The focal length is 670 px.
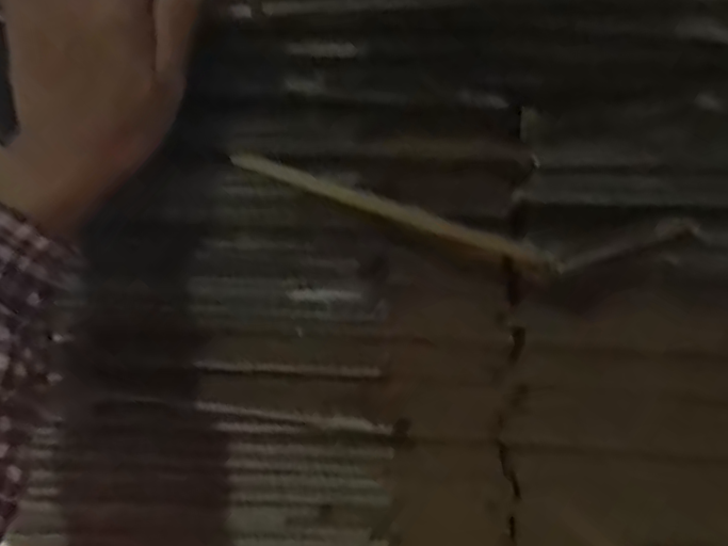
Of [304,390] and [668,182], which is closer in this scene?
[668,182]

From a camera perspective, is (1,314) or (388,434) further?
(388,434)

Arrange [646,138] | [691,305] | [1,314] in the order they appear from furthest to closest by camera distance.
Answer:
[691,305] > [646,138] > [1,314]

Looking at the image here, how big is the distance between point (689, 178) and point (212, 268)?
0.259m

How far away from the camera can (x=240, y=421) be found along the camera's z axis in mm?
413

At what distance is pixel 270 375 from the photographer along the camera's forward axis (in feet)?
1.322

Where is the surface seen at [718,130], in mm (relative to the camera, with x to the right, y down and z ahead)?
(171, -69, 314)

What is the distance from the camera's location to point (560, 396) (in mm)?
396

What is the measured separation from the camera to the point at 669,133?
1.047 ft

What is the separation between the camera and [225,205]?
1.206 ft

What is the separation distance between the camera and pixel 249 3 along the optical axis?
309 mm

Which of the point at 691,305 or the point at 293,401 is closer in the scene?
the point at 691,305

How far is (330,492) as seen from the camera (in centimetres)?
42.4

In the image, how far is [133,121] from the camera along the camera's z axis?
31.5 cm

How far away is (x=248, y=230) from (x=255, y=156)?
4.5cm

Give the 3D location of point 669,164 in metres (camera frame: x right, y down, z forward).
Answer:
(0.152, -0.054, 0.325)

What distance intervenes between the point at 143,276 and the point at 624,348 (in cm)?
27.8

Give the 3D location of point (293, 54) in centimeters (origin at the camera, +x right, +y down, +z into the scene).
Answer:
(-3.3, -10.4, 32.2)

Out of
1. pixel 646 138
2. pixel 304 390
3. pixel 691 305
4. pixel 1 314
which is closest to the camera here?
pixel 1 314

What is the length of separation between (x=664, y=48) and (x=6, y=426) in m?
0.328

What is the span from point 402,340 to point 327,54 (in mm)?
166

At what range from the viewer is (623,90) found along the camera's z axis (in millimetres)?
314

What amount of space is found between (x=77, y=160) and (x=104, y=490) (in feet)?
0.734
